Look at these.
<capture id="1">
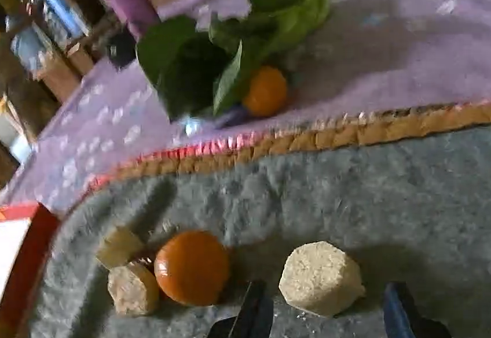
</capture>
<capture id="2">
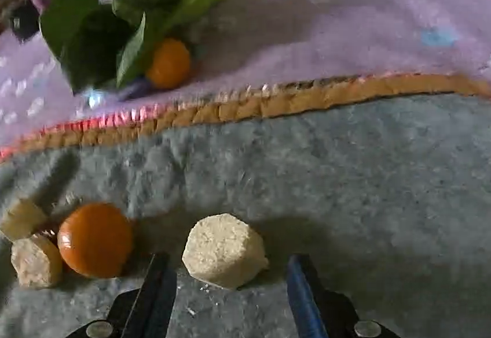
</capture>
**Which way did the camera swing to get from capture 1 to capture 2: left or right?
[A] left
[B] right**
B

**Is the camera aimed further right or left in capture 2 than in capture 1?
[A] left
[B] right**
B

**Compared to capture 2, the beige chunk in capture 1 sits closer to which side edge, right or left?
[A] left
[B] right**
B

